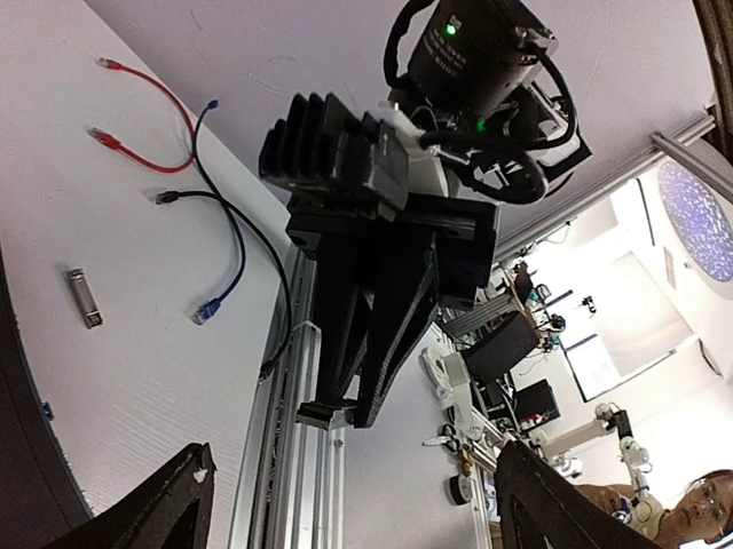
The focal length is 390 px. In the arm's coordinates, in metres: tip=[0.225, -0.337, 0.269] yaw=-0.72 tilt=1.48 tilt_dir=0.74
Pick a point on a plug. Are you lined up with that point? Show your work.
Plug: pixel (207, 309)
Spot straight below the gripper: (76, 533)
Offset right in the image ~ 0.028 m
Offset up in the image ~ 0.275 m
Image right, in the arm's axes = (cos(yaw), sin(yaw)) = (cos(-0.72), sin(-0.72)) = (0.752, -0.659)
Image up, in the arm's axes = (-sin(yaw), cos(yaw)) = (0.659, 0.752)
Move = offset right * image right + offset up * image up = 0.028 * (0.752, -0.659) + 0.275 * (0.659, 0.752) = (0.202, 0.188) m
New position = tip + move = (0.225, -0.337) + (0.202, 0.188) = (0.427, -0.149) m
Length of the move = sqrt(0.202**2 + 0.188**2) = 0.276 m
Lined up (within 0.02 m)? 0.276 >= 0.02, so no
